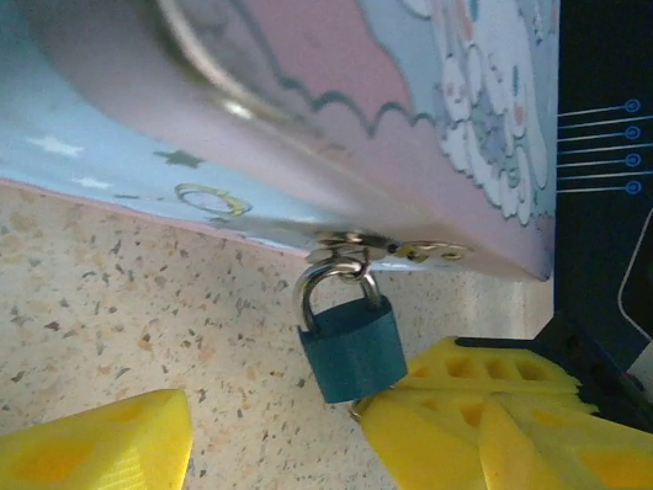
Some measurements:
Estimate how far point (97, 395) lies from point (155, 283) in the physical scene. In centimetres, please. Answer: 2.9 centimetres
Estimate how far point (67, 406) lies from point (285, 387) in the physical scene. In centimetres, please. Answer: 7.5 centimetres
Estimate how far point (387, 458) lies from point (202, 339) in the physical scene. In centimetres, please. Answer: 6.2 centimetres
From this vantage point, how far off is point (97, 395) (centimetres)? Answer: 10.7 centimetres
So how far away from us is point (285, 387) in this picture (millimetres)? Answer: 162 millimetres
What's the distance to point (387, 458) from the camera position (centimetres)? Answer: 13.6 centimetres
